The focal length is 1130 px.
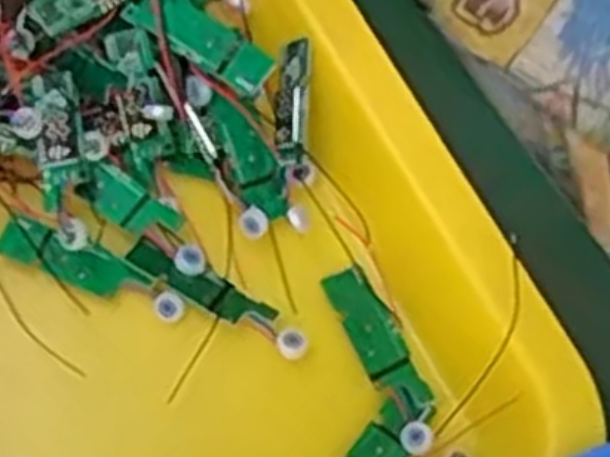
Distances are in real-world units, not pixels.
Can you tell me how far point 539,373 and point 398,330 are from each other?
1.62 inches

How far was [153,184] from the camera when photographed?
0.30 metres

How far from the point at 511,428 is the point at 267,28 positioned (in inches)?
5.03

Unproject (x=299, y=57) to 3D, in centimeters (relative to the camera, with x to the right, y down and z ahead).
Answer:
(-0.2, -4.6, 30.3)

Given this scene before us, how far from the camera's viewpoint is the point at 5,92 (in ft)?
0.97

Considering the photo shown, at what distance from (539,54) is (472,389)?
9.3 centimetres

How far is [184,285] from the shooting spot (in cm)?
29.5

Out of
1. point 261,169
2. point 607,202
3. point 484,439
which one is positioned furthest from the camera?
point 607,202

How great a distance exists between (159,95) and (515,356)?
4.52 inches

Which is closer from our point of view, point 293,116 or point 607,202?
point 293,116

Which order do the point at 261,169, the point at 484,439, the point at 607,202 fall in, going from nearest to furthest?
the point at 484,439, the point at 261,169, the point at 607,202

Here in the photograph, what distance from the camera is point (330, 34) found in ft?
0.99

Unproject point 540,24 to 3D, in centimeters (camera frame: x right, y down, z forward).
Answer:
(6.1, -5.3, 30.0)

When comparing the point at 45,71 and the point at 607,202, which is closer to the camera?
the point at 45,71

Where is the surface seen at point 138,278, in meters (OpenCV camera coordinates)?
(-0.044, 0.013, 0.297)

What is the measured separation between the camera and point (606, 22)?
0.942 ft

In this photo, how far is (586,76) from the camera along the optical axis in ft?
0.99

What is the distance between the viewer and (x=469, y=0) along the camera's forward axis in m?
0.31

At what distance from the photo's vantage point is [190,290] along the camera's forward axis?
29.5 centimetres

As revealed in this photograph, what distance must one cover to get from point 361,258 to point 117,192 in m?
0.07

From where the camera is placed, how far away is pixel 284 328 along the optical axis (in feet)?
0.97

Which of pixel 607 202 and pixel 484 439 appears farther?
pixel 607 202

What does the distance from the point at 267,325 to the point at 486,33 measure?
10.0cm
